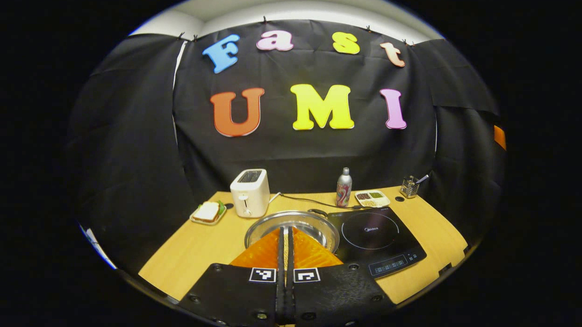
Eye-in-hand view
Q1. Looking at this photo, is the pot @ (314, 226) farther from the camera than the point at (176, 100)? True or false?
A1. False

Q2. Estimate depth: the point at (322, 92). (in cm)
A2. 74.7cm

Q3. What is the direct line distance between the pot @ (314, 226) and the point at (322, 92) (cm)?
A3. 76.1cm

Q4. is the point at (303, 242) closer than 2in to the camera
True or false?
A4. False

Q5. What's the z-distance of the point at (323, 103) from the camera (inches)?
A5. 29.8in

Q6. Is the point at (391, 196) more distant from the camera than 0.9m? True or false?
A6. False

